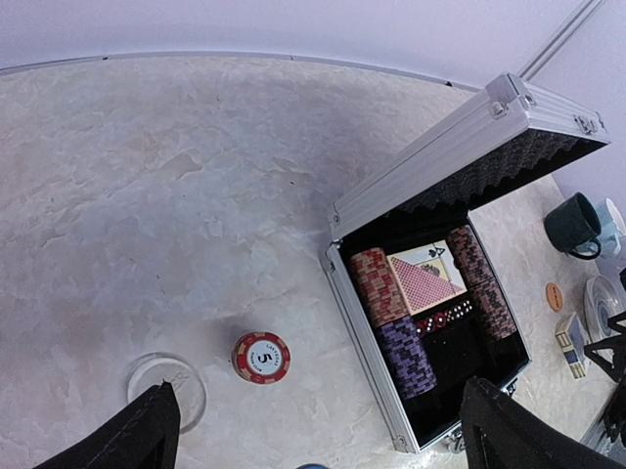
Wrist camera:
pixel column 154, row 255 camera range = 28 cm.
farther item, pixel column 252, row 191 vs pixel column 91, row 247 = Pixel column 252, row 191.
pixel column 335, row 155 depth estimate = 41 cm.
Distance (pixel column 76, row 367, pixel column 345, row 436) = 23 cm.
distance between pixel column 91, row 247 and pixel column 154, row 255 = 6 cm.
